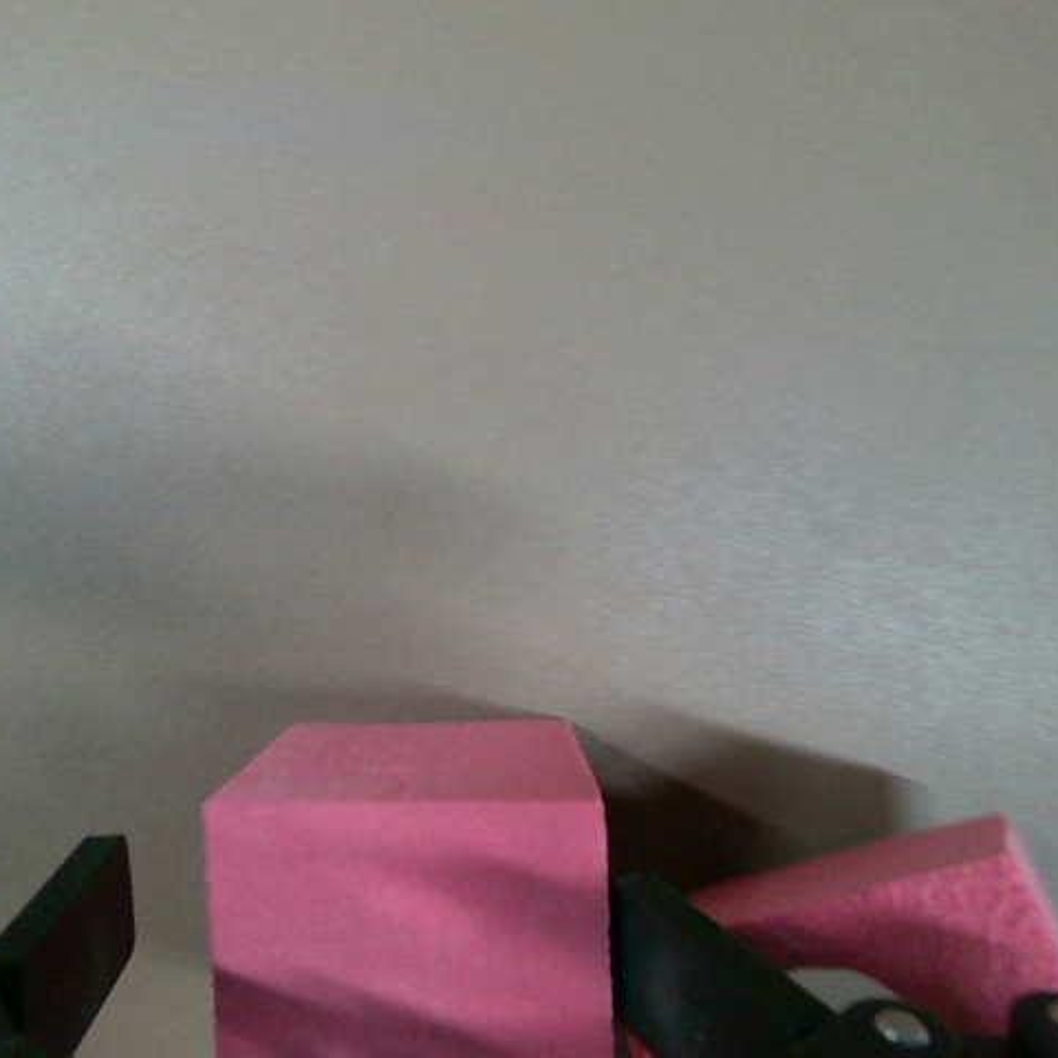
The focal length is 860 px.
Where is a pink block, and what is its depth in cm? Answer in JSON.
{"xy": [406, 871], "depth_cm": 12.1}
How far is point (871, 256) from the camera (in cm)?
17.8
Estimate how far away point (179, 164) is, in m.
0.187
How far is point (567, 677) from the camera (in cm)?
18.0
